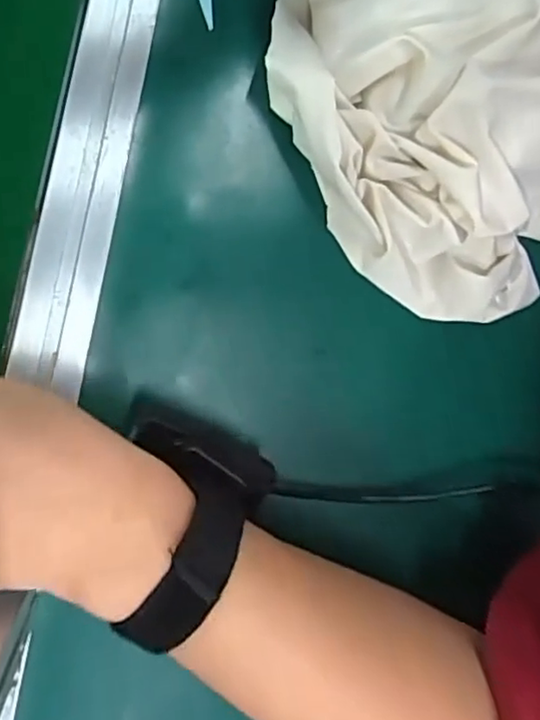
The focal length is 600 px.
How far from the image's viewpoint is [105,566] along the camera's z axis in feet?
0.763

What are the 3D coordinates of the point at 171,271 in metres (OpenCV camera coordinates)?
(-0.070, -0.069, 0.409)

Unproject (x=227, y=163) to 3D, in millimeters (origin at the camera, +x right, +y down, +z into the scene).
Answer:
(-32, -150, 416)

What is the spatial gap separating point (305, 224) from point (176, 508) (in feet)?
0.841

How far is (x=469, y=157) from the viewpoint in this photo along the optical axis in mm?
293

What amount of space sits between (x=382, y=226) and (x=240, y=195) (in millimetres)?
145

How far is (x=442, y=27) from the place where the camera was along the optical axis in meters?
0.286

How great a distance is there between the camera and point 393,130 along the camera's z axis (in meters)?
0.303

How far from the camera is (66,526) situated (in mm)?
227

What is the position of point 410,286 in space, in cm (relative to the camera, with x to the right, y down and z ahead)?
(7.1, -4.8, 33.3)

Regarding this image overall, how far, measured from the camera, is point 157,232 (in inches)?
16.04

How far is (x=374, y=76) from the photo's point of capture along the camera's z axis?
0.970ft

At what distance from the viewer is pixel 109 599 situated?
0.776 ft

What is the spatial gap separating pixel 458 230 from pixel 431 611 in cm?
17.9

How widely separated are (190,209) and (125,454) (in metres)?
0.223

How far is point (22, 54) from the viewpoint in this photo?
419 millimetres
